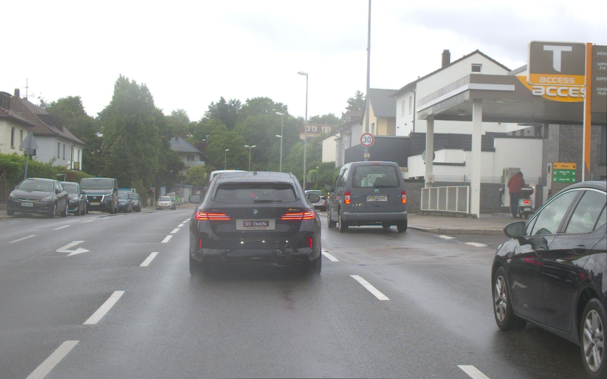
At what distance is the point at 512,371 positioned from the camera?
8289 mm

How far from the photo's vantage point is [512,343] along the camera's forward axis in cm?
974

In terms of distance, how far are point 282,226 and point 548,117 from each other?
121 ft

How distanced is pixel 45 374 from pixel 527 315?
14.0ft

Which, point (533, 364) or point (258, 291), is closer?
point (533, 364)

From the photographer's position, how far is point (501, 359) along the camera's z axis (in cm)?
886

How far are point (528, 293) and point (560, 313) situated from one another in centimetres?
118

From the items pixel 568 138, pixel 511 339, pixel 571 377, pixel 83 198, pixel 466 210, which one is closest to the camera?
pixel 571 377

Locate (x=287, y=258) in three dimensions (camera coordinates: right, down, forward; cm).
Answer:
(-18, 96, 1435)

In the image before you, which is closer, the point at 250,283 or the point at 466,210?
the point at 250,283

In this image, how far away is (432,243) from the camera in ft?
75.6

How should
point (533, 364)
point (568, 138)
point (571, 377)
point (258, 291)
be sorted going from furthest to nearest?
point (568, 138), point (258, 291), point (533, 364), point (571, 377)

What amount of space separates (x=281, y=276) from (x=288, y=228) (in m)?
0.64

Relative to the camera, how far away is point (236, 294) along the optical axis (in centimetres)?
1403

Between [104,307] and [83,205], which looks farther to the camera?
[83,205]

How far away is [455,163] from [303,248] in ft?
146

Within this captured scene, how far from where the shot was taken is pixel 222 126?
14343 millimetres

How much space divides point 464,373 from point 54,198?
3434 cm

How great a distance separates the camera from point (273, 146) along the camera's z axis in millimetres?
14326

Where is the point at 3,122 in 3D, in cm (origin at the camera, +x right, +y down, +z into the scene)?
(-2179, -462, 7903)

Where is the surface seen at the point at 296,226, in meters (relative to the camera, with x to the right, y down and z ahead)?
(-0.06, 0.55, 14.40)

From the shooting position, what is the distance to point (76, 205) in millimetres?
43980

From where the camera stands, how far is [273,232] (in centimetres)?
1433
